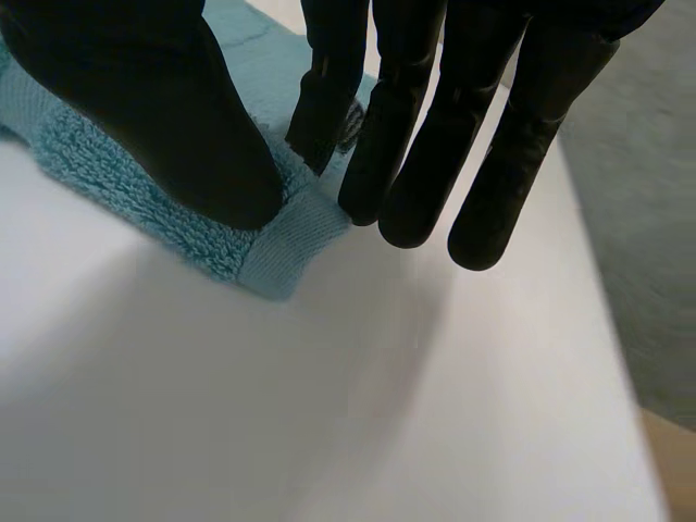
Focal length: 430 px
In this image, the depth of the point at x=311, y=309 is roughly 139 mm.
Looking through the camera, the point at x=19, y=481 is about 82 mm away.
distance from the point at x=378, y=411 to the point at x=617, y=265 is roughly 670 mm
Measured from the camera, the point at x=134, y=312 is 110 mm away.
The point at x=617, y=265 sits 657 mm from the camera.
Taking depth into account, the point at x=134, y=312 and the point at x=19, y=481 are 41 mm apart.
